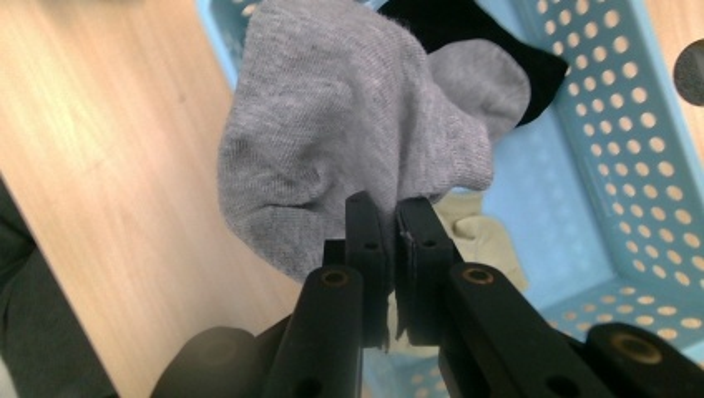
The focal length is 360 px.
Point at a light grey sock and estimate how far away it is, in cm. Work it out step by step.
Pixel: (480, 78)
Edge pixels: (449, 45), (520, 119)
Size in the image = sqrt((520 - 449)**2 + (119 - 45)**2) = 103 px
Physical size ~ 6.9 cm
Distance from the camera = focal length * physical size / size in the image = 360 * 6.9 / 103 = 24.1 cm
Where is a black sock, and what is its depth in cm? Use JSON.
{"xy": [444, 22], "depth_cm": 25.3}
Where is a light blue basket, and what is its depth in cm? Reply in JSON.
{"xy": [595, 198], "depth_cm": 27.2}
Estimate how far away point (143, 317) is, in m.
0.28
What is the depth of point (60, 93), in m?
0.27
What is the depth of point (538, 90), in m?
0.25
